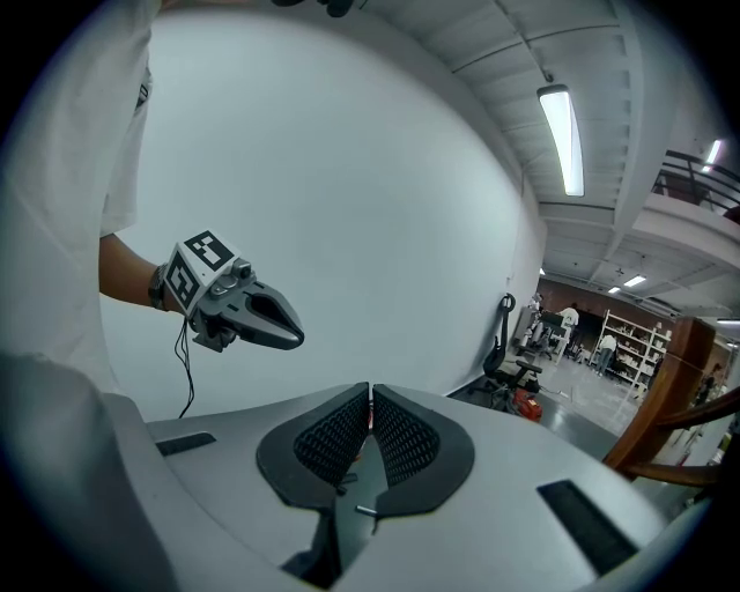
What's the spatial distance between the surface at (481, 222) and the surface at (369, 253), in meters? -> I'd say 0.919 metres.
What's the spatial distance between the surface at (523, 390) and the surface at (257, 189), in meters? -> I'd say 2.124 metres.
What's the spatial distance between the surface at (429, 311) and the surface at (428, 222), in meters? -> I'd say 0.491 metres.
